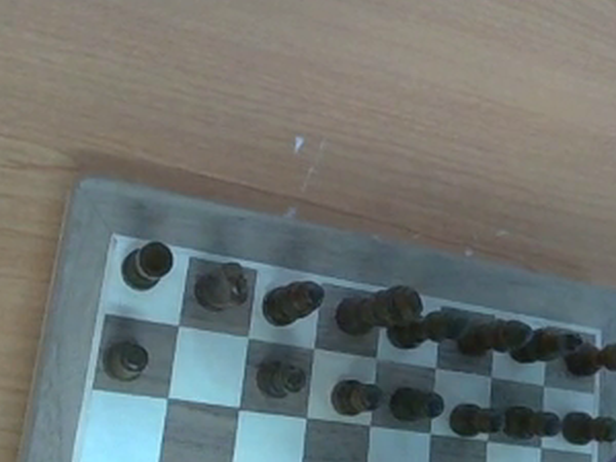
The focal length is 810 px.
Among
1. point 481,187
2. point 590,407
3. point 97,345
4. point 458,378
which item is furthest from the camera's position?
point 481,187

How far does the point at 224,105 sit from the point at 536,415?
20.5 centimetres

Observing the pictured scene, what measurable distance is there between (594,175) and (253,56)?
0.209 metres

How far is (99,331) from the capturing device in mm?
318

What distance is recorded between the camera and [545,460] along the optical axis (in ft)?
1.265

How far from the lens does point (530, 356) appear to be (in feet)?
1.239

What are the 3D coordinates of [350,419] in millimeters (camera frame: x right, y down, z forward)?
(18, 82, 352)

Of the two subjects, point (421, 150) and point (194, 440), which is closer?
point (194, 440)

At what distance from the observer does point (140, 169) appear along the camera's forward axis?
0.361 m

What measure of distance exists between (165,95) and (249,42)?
0.172 feet

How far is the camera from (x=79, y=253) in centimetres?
32.1

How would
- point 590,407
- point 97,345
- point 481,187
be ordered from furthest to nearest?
point 481,187 → point 590,407 → point 97,345

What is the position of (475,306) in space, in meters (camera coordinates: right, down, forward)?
(0.080, 0.036, 0.386)

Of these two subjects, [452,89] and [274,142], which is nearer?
[274,142]

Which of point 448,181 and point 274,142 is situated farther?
point 448,181

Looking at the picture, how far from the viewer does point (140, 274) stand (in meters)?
0.311

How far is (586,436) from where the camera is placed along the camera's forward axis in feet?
1.266

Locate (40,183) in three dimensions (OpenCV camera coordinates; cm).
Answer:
(-11.5, -2.0, 34.3)

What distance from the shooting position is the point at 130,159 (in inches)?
14.18

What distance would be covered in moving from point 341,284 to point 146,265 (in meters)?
0.097

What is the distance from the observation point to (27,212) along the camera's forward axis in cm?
33.9

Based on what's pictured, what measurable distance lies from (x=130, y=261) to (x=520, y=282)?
19.2cm

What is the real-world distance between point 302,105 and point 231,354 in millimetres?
133
